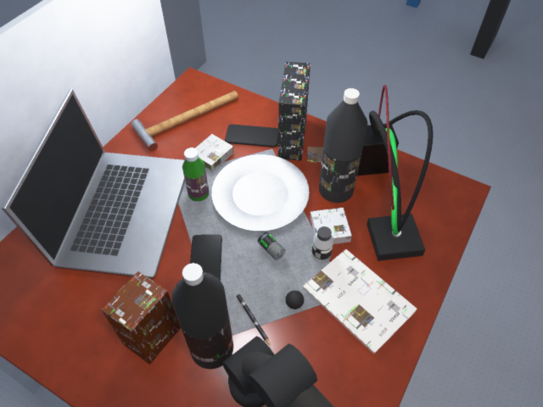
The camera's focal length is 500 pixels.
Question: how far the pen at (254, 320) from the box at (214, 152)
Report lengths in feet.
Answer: 1.5

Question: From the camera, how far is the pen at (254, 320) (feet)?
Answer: 3.4

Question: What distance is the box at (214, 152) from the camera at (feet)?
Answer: 4.3

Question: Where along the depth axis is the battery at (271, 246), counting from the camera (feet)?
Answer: 3.7

